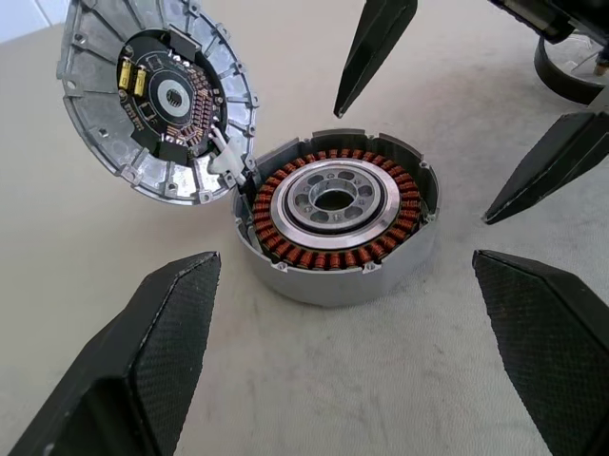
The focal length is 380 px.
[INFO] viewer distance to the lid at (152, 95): 11.8 centimetres
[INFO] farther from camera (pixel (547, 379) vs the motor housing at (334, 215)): The motor housing at (334, 215)
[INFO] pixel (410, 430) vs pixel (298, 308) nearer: Pixel (410, 430)
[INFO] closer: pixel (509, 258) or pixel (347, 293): Pixel (509, 258)
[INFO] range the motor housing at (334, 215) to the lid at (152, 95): 7.2 centimetres
